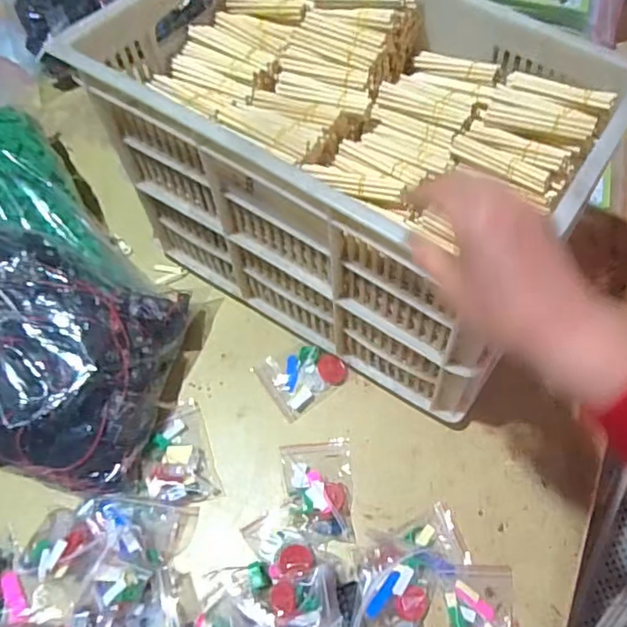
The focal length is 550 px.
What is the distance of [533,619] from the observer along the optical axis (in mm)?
500

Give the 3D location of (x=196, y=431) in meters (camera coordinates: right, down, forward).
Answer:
(-0.130, 0.138, 0.639)

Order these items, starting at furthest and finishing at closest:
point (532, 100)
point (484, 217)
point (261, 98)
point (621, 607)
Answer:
point (621, 607), point (261, 98), point (532, 100), point (484, 217)

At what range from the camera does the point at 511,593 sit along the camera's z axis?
514 millimetres

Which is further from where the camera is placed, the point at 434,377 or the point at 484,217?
the point at 434,377

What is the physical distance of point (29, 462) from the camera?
1.876 ft

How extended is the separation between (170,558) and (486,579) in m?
0.329

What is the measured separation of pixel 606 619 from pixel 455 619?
479mm

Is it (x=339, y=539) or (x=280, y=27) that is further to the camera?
(x=280, y=27)

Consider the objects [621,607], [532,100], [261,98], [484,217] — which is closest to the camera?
[484,217]

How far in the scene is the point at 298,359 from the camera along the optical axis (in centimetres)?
65.8

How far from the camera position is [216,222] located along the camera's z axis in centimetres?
59.8

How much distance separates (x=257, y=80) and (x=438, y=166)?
211mm

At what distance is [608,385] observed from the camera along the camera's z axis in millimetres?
253

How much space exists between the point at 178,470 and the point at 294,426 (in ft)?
0.431

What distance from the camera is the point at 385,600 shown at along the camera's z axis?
1.657 feet

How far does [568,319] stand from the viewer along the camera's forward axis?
262mm

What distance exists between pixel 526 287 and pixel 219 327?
492 millimetres

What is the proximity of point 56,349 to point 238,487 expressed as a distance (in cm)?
23.3

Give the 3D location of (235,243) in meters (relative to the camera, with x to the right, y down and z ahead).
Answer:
(-0.078, -0.070, 0.601)

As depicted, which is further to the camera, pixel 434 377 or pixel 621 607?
pixel 621 607

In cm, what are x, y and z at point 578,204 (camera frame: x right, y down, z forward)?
(21.0, -8.5, 41.4)

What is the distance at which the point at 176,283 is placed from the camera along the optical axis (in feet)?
2.401
